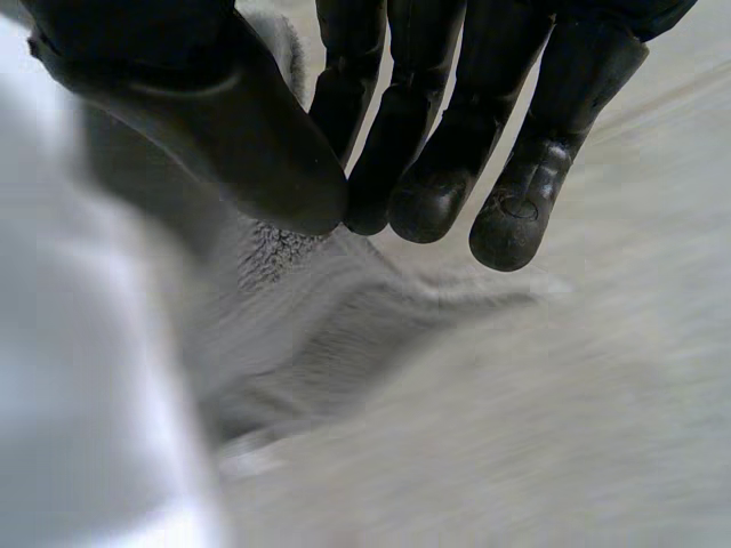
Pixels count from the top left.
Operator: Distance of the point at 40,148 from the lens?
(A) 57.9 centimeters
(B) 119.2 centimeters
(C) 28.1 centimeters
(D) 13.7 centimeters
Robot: A
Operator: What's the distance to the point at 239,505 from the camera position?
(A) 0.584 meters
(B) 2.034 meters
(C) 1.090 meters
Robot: A
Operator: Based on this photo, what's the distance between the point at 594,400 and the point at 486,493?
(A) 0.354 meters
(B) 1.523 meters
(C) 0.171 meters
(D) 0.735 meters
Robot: C
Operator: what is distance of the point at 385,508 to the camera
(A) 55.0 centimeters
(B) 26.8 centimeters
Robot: A
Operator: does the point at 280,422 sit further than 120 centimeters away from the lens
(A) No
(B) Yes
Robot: A
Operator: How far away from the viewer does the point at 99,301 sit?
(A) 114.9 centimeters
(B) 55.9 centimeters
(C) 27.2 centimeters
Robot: B
